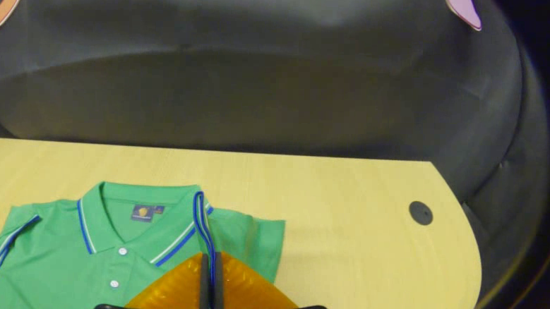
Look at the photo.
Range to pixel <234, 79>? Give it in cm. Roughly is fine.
~28 cm
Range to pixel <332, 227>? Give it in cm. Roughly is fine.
~27 cm
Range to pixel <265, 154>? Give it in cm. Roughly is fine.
~37 cm
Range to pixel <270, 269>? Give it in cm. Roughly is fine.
~21 cm
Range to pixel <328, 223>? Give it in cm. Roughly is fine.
~27 cm
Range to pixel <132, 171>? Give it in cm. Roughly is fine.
~29 cm
